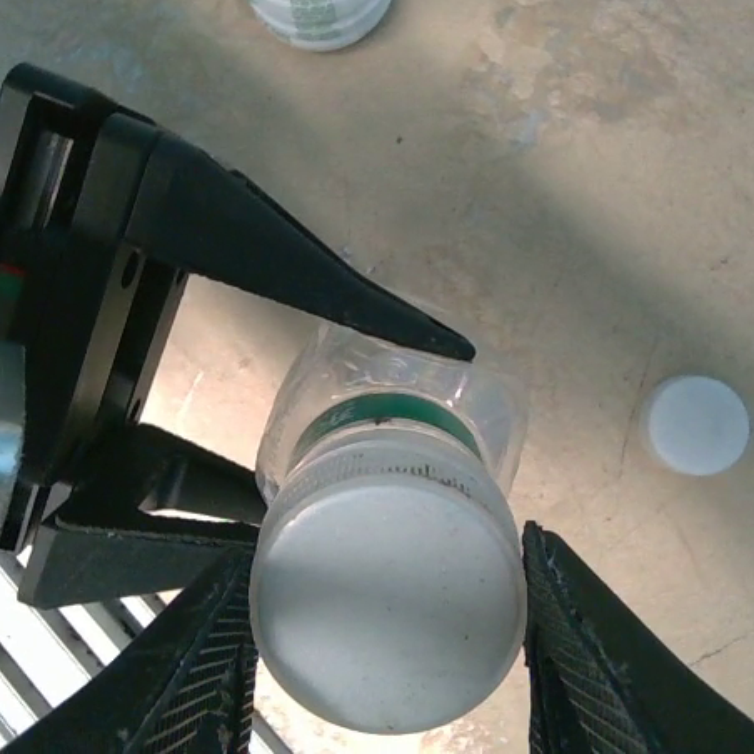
Hey, can you tell me if the loose cap at 694,424 is narrower than 8.8 cm?
A: No B: Yes
-> B
Taking the loose cap at 694,424 as the reference point, is the white cap at 391,606 to the right or to the left in the picture?
A: right B: left
-> B
Thinking about the white cap at 391,606, would the loose cap at 694,424 need to go farther away from the camera or closer to the camera to end up in the same spot?
A: closer B: farther
-> A
